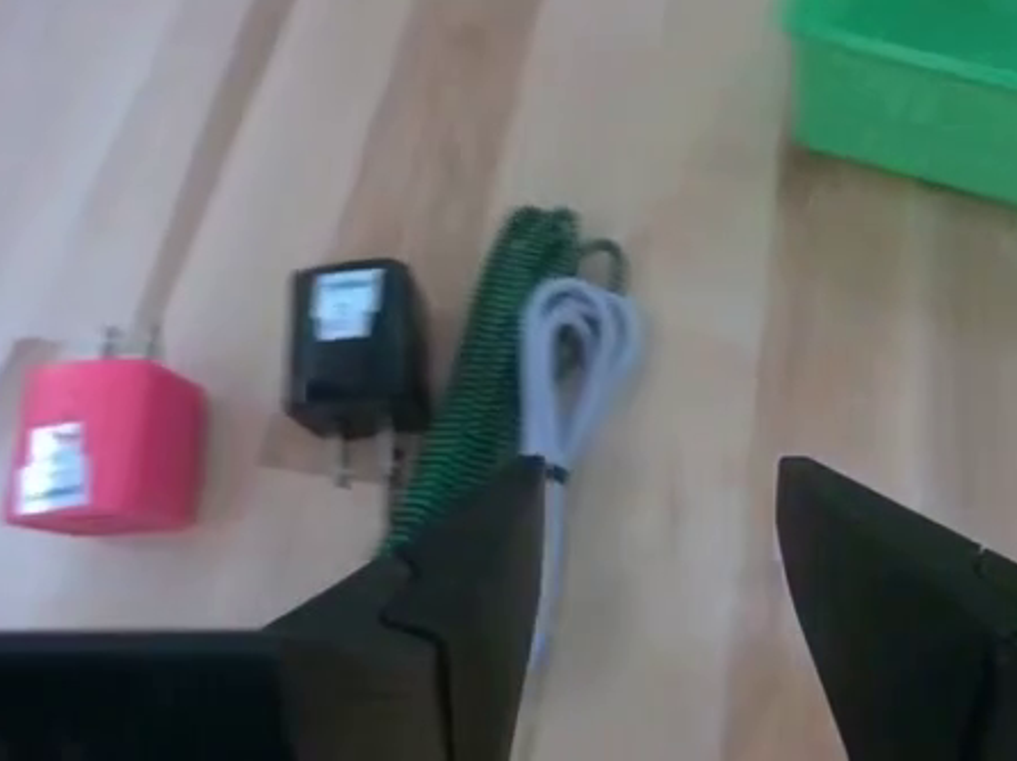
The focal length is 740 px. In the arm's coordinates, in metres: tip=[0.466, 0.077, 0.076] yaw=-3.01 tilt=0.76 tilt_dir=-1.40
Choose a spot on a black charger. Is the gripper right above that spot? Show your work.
Black charger: at (359, 340)
Where the gripper would land: (650, 562)
Error right in the image ≈ -0.072 m
Error up in the image ≈ 0.049 m
Image right, in the arm's axes = (cos(yaw), sin(yaw)) = (cos(-3.01), sin(-3.01)) = (-0.991, -0.131)
Image up, in the arm's axes = (-sin(yaw), cos(yaw)) = (0.131, -0.991)
Move = error right × image right + error up × image up = -0.072 × (-0.991, -0.131) + 0.049 × (0.131, -0.991) = (0.078, -0.039) m
Goal = tip + move = (0.466, 0.077) + (0.078, -0.039) = (0.544, 0.038) m
Distance to move = √(0.078² + (-0.039)²) = 0.087 m
Lined up (within 0.02 m)? 0.087 ≥ 0.02, so no
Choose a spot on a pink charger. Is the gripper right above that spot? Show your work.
Pink charger: at (112, 429)
Where the gripper would land: (650, 562)
Error right in the image ≈ -0.130 m
Error up in the image ≈ 0.026 m
Image right, in the arm's axes = (cos(yaw), sin(yaw)) = (cos(-3.01), sin(-3.01)) = (-0.991, -0.131)
Image up, in the arm's axes = (-sin(yaw), cos(yaw)) = (0.131, -0.991)
Move = error right × image right + error up × image up = -0.130 × (-0.991, -0.131) + 0.026 × (0.131, -0.991) = (0.132, -0.009) m
Goal = tip + move = (0.466, 0.077) + (0.132, -0.009) = (0.598, 0.068) m
Distance to move = √(0.132² + (-0.009)²) = 0.132 m
Lined up (within 0.02 m)? 0.132 ≥ 0.02, so no
